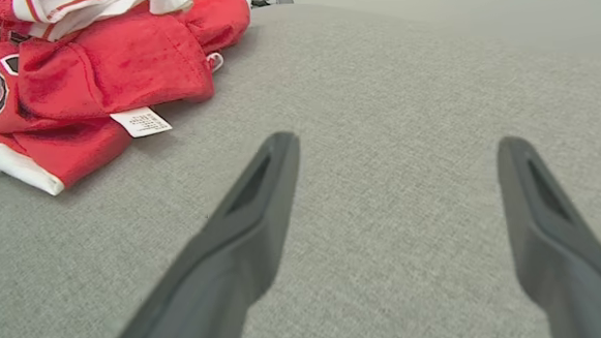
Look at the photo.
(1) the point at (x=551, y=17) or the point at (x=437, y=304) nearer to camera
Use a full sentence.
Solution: Depth-wise, of the point at (x=551, y=17) and the point at (x=437, y=304), the nearer is the point at (x=437, y=304).
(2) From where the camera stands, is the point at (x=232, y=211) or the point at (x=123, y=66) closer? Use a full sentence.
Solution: Between the point at (x=232, y=211) and the point at (x=123, y=66), the one more in the foreground is the point at (x=232, y=211).
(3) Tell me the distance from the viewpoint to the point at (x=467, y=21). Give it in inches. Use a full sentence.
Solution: The camera is separated from the point at (x=467, y=21) by 30.3 inches.
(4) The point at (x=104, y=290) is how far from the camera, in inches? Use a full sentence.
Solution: In camera coordinates, the point at (x=104, y=290) has a depth of 10.9 inches.
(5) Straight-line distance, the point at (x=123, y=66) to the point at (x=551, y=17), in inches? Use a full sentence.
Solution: The real-world distance between the point at (x=123, y=66) and the point at (x=551, y=17) is approximately 21.9 inches.
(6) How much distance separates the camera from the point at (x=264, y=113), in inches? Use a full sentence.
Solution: Along the camera's viewing axis, the point at (x=264, y=113) is 14.7 inches out.
